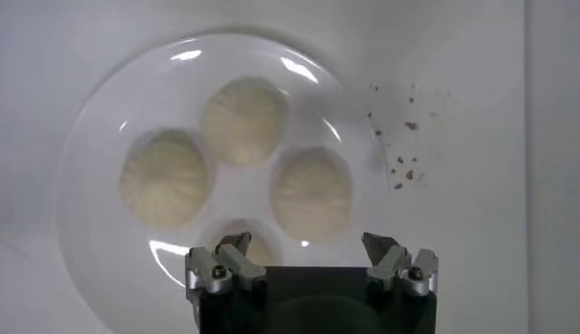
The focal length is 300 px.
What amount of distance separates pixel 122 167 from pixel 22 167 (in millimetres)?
95

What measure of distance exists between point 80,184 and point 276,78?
210mm

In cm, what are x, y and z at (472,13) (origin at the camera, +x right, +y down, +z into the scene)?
(21.1, -18.3, 34.7)

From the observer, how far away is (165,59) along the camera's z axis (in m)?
0.28

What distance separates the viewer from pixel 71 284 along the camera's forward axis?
285 millimetres

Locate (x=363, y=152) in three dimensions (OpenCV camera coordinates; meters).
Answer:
(0.075, -0.017, 0.316)

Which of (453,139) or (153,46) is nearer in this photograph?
(153,46)

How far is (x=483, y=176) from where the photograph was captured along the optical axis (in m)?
0.34

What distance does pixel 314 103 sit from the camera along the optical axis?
1.007 feet

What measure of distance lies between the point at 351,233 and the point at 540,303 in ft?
0.82

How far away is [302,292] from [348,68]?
0.845 ft

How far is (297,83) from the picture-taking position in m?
0.30

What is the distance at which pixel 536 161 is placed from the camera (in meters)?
0.35

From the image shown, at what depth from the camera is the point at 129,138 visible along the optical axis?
0.29 meters

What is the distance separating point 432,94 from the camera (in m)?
0.34

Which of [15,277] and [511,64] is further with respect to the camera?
[511,64]

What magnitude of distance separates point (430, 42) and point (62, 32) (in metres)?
0.39

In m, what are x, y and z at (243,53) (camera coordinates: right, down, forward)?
(-0.049, -0.112, 0.287)

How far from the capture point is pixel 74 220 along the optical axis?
26.8 centimetres

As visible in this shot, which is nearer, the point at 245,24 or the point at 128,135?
the point at 128,135

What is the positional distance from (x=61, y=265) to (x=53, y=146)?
0.12 m
